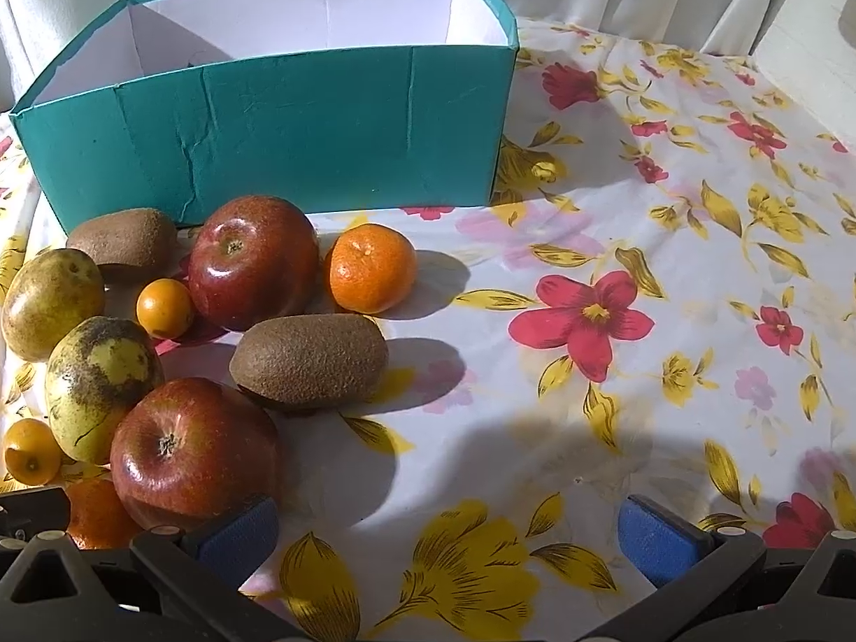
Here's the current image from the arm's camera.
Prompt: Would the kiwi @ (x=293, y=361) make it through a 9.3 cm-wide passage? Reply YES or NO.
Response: YES

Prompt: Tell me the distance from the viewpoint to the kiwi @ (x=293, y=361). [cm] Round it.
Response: About 20 cm

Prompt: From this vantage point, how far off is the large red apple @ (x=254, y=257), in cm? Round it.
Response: About 22 cm

